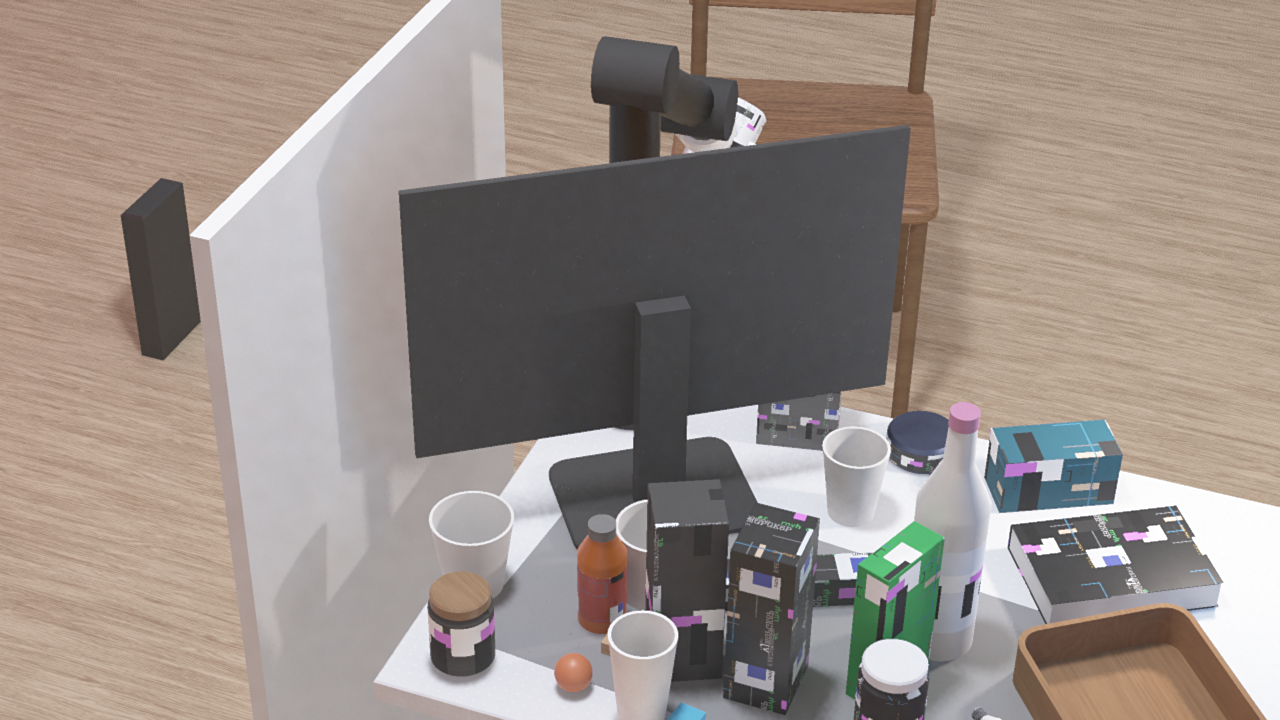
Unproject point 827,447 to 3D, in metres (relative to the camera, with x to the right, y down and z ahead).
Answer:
(0.211, 0.098, 2.398)

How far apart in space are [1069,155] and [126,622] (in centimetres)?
222.2

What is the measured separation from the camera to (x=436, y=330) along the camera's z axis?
7.321 feet

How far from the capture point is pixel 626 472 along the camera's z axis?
2.47 m

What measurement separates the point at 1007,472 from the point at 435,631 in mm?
679

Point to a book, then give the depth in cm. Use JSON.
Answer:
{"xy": [1113, 563], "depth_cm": 231.6}

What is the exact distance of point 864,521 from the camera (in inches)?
95.02

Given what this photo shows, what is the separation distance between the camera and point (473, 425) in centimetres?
231.7

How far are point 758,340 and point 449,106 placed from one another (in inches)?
17.12

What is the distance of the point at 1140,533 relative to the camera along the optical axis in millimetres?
2358

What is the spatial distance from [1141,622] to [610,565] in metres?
0.56

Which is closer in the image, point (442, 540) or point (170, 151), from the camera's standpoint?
point (442, 540)

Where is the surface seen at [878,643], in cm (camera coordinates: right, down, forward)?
(23.4, 27.9, 209.4)

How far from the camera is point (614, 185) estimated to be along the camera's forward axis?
2.19m

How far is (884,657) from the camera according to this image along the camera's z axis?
2.08 meters

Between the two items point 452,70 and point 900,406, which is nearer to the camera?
point 452,70

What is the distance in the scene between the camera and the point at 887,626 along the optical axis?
2.11m

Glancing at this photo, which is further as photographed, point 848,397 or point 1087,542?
point 848,397

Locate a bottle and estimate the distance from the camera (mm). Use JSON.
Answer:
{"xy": [963, 531], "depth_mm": 2135}
